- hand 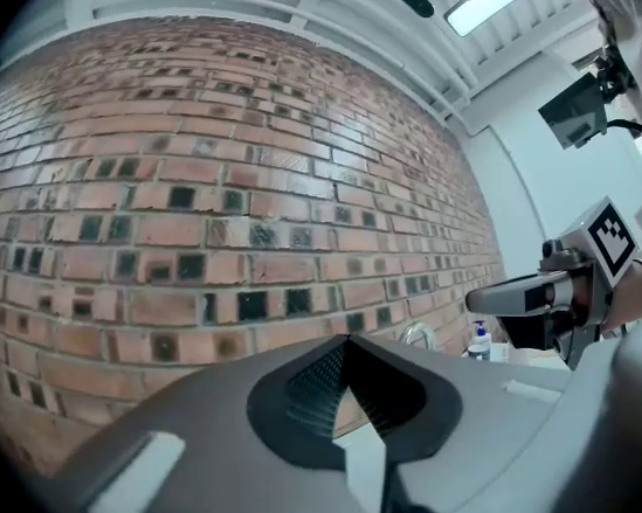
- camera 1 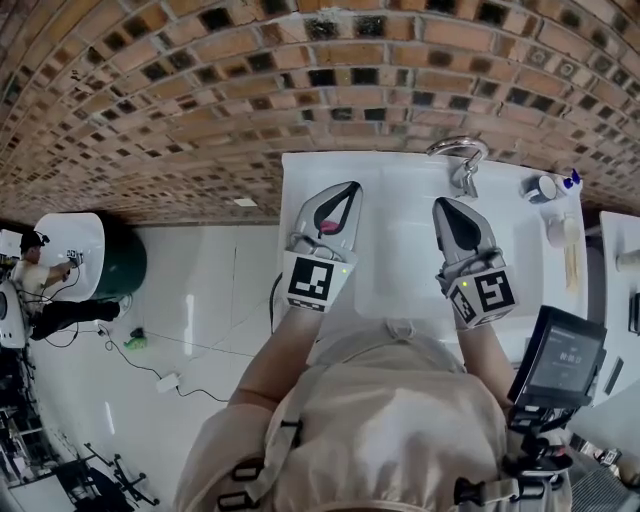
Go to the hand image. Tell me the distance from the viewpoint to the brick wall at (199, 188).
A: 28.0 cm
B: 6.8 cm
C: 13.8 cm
A
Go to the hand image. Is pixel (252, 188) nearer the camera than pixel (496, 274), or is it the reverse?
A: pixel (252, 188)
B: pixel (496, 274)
A
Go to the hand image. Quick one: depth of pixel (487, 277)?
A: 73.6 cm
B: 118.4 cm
A
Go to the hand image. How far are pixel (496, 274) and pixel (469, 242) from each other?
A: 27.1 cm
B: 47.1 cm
B
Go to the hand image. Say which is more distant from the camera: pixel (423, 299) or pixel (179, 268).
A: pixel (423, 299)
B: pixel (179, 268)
A
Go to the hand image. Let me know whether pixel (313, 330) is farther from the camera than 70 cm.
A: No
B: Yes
A
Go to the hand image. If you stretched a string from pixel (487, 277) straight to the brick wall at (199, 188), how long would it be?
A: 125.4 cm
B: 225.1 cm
A
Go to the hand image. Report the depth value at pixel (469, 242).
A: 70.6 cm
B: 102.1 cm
A
